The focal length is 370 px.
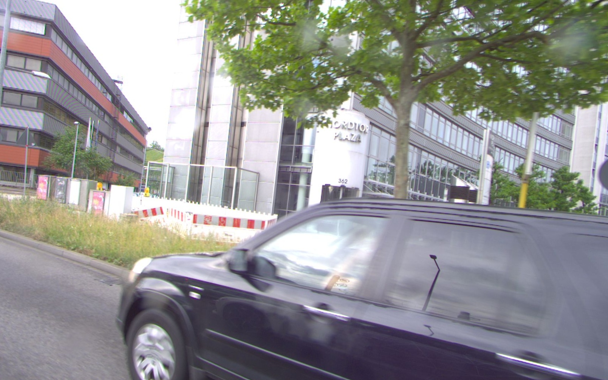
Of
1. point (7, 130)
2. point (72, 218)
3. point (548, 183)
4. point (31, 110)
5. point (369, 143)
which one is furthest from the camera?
point (7, 130)

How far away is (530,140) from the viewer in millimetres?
6976

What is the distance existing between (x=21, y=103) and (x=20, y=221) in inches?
1605

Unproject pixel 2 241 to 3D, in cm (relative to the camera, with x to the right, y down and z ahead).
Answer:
(-698, 115, 835)

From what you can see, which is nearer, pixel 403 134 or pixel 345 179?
pixel 403 134

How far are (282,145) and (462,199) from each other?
464 inches

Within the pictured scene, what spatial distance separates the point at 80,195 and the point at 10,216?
341 cm

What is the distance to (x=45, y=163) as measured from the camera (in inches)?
1628

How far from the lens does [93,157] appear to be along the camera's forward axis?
4281 cm

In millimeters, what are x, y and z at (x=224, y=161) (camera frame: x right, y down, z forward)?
(-5137, -1768, 24072)

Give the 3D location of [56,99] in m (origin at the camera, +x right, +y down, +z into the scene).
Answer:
(-29.85, -10.46, 44.66)

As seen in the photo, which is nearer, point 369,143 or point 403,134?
point 403,134

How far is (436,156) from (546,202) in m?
18.6

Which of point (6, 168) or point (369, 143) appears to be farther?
point (6, 168)

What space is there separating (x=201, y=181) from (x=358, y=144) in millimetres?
11878

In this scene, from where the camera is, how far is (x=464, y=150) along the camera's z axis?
37.1 m

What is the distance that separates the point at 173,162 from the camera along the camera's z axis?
2593 centimetres

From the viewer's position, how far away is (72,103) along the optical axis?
164 feet

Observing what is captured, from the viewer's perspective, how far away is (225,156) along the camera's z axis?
24.1 meters

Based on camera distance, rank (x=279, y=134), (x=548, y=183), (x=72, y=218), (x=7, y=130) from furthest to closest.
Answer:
(x=7, y=130) > (x=548, y=183) > (x=279, y=134) > (x=72, y=218)

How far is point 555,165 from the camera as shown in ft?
172

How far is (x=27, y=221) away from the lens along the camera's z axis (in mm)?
9535

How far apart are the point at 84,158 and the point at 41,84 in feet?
30.1
